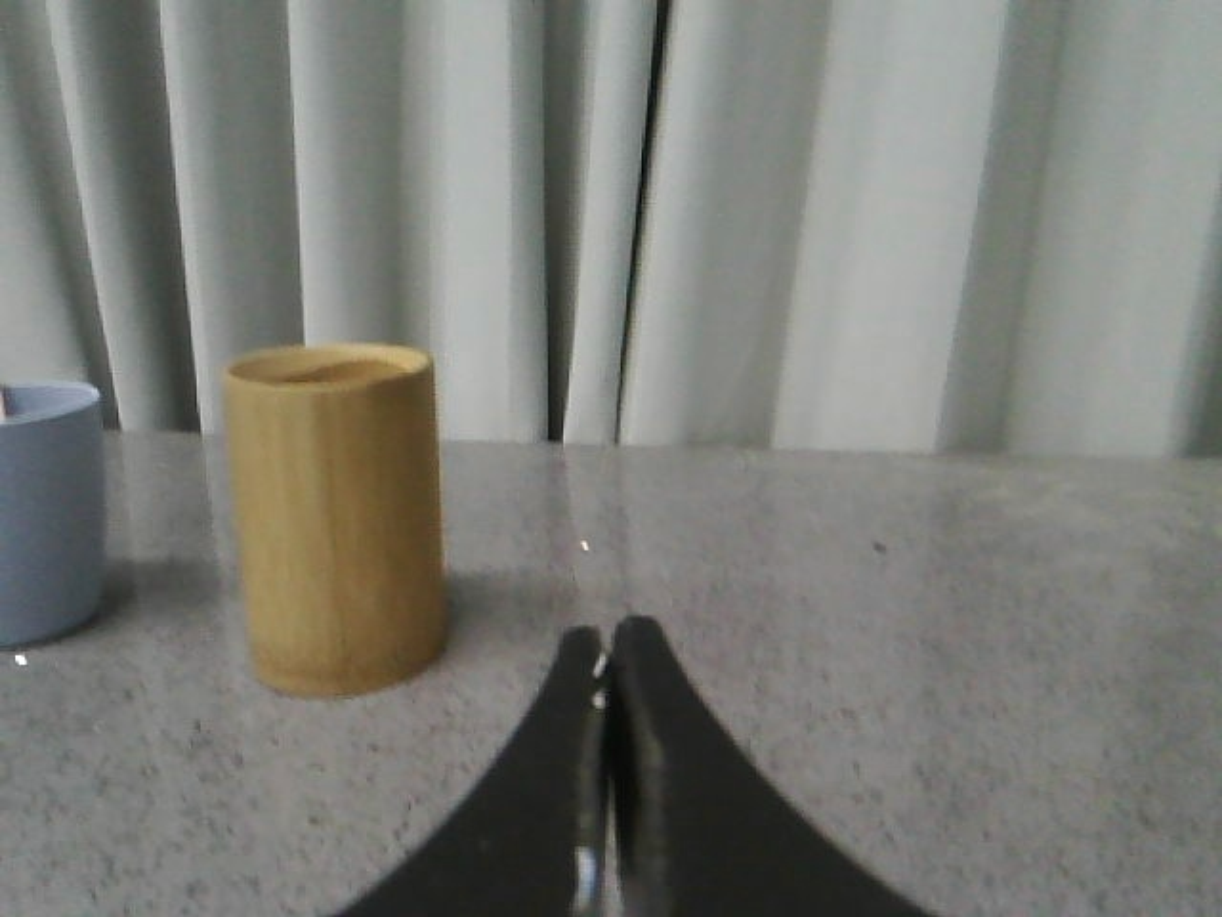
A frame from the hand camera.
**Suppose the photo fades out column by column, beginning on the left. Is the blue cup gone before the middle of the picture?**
yes

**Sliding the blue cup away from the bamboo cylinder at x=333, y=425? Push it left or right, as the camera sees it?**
left

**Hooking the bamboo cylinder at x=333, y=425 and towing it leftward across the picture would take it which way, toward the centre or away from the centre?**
away from the centre

